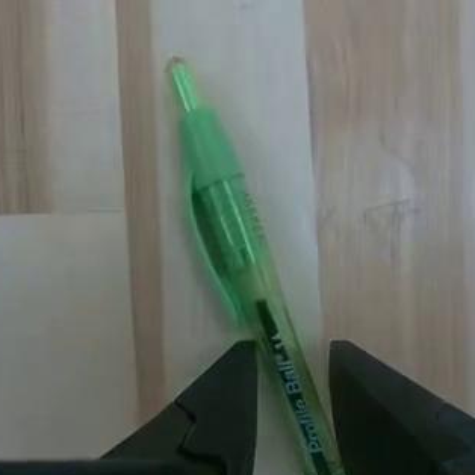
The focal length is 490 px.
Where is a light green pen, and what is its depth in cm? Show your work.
Pixel: (226, 227)
Opposite edges: (232, 312), (282, 295)
Apparent size = sqrt((282 - 232)^2 + (312 - 295)^2) = 53 px
True size ≈ 1.2 cm
Depth = focal length * true size / apparent size = 490 * 1.2 / 53 = 11.1 cm
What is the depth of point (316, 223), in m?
0.12
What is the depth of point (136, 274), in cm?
11.3
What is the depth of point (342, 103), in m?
0.12
